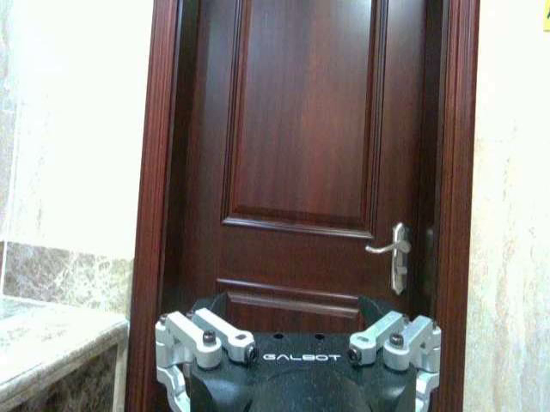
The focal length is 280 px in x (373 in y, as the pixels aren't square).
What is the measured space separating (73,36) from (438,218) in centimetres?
103.6

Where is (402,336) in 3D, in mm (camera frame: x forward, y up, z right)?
(137, -48, 61)

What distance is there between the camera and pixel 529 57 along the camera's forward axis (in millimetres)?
673

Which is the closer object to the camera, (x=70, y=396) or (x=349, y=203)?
(x=70, y=396)

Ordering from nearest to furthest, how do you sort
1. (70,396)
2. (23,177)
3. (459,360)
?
1. (70,396)
2. (459,360)
3. (23,177)

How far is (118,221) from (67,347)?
0.259 meters

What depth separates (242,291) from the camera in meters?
0.799

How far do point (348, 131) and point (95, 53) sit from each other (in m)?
0.722

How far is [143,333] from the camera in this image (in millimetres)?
700

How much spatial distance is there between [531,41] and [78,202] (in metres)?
1.188

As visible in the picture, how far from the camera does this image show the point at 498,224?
0.661 meters

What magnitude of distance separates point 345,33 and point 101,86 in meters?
0.694

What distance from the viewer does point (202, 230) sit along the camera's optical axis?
81.2 centimetres

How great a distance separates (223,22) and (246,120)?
0.239 meters

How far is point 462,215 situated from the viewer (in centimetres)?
64.9

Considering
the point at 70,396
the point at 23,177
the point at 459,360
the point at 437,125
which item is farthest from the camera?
the point at 23,177

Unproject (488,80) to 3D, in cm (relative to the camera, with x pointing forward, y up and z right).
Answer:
(67.7, 23.4, 50.8)

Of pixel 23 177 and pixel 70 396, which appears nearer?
pixel 70 396

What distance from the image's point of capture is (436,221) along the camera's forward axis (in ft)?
2.227

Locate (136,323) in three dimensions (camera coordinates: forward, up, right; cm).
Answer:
(70.1, -22.0, -36.6)

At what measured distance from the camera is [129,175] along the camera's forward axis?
0.737 m

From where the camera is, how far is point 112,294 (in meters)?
0.709
